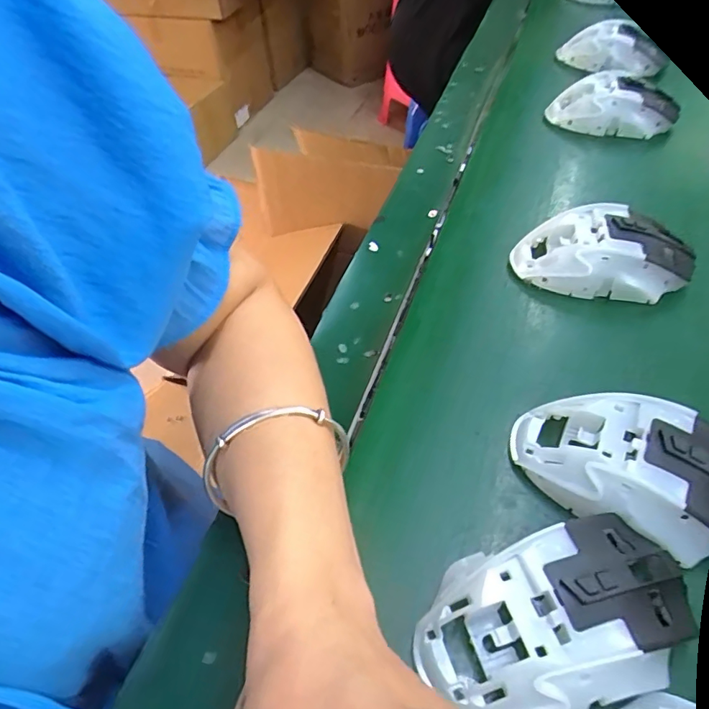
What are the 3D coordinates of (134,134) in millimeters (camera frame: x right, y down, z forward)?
(-76, -76, 176)

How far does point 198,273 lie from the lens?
0.24m

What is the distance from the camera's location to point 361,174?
77.8cm

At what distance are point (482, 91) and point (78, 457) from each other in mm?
535

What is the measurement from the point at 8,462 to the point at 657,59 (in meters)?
0.68

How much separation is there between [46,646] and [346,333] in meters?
0.23

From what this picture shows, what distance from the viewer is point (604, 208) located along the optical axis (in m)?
0.35

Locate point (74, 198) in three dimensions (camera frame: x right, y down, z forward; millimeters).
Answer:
(-99, -55, 180)

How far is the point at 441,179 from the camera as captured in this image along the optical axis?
1.467 ft

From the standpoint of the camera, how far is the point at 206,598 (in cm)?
23.8

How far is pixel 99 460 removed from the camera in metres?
0.18

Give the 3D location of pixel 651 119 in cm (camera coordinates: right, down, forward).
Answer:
(27.4, -21.8, 47.2)

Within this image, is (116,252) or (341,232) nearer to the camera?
(116,252)

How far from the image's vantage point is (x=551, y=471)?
255 mm

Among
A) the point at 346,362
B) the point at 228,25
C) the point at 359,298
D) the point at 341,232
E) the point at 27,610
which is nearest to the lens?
the point at 27,610

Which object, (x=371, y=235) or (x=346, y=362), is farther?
(x=371, y=235)

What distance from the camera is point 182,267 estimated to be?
0.20m

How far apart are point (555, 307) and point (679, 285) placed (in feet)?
0.27

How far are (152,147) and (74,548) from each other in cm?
13.8

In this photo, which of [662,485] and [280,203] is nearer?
[662,485]

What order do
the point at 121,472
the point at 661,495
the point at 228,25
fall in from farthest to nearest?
the point at 228,25 → the point at 661,495 → the point at 121,472

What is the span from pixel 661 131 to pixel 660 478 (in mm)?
389

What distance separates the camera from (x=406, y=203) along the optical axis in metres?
0.43
